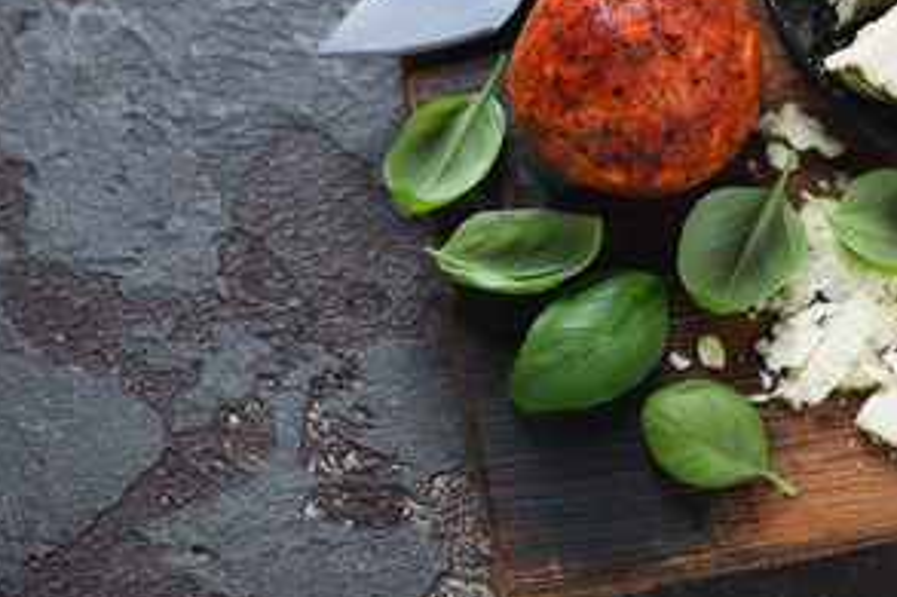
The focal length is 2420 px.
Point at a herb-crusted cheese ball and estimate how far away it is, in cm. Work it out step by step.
Location: (638, 71)
Edges: (531, 142), (745, 4)
Apparent span = √((745 - 531)² + (142 - 4)²) = 255 px
True span ≈ 7.7 cm
Distance from the camera = focal length · true span / apparent span = 2420 · 7.7 / 255 = 73.1 cm
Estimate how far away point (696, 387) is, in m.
0.735
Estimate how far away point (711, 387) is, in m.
0.734
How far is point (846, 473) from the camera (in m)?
0.745
